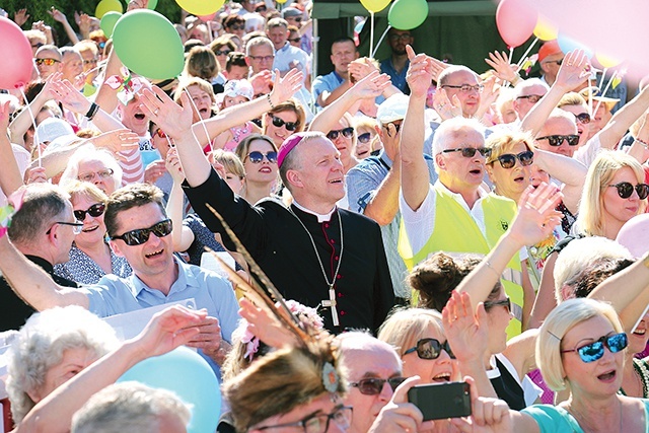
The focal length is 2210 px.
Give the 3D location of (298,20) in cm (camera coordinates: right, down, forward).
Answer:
(-34, -260, 2928)

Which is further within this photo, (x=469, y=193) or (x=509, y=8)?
(x=509, y=8)

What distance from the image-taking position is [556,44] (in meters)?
20.5

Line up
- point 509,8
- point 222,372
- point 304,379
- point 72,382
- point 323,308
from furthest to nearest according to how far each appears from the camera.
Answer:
point 509,8, point 323,308, point 222,372, point 72,382, point 304,379

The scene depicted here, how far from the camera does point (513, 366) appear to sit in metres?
9.03

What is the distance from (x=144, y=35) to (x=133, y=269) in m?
3.80

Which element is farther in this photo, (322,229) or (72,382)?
(322,229)

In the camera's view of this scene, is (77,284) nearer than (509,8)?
Yes

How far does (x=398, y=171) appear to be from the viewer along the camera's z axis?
1140 cm

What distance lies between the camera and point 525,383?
29.4 feet

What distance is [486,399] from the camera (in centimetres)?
659

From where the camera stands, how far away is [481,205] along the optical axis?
11289mm

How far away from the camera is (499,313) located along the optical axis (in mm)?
8633

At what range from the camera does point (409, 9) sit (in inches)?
739

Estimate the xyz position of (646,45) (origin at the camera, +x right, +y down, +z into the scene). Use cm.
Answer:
(135, -72, 923)

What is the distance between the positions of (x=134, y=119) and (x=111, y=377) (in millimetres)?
8834

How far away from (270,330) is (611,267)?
3560mm

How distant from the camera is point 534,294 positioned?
452 inches

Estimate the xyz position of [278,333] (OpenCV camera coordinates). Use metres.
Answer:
(-0.12, 0.30, 5.71)

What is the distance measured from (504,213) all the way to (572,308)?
12.3 feet

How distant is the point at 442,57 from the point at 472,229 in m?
14.6

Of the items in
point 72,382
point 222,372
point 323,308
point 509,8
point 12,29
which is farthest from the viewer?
point 509,8

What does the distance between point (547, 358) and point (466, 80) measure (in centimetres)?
732
